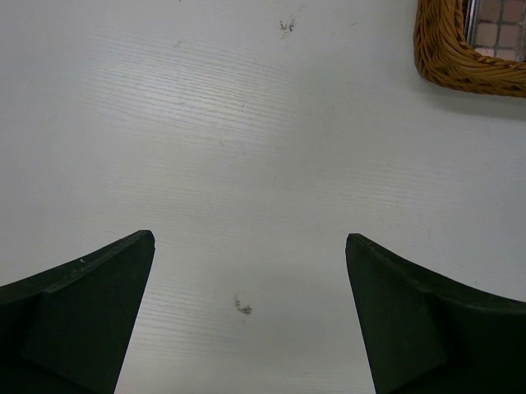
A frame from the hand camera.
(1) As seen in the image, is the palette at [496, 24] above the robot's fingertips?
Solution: yes
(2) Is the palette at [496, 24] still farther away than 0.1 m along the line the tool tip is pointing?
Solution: yes
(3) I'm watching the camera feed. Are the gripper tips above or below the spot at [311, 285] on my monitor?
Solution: above
